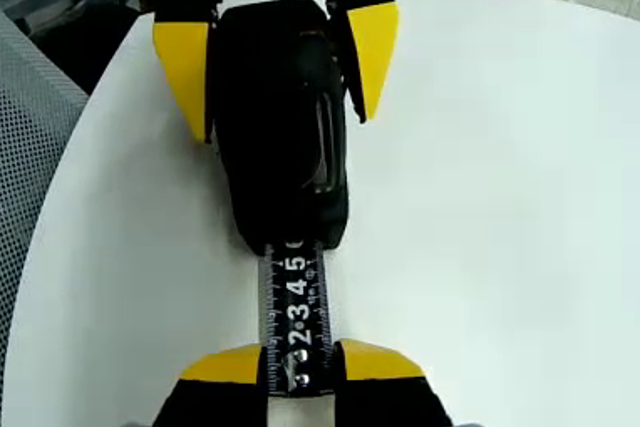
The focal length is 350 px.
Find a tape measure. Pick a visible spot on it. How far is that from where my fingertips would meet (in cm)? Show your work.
Where the fingertips would meet: pixel (316, 339), depth ~ 12.5 cm
Tape measure: pixel (294, 267), depth ~ 13.5 cm
Ahead = object depth - fingertip depth = 13.5 - 12.5 = 1.0 cm
Right of the fingertips ~ -0.8 cm
Down from the fingertips ~ -2.7 cm
Distance = sqrt(ahead**2 + right**2 + down**2) = sqrt(1.0**2 + (-0.8)**2 + (-2.7)**2) = 3.0 cm
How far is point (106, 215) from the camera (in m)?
0.169
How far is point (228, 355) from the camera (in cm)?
9.4
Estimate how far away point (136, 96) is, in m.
0.230
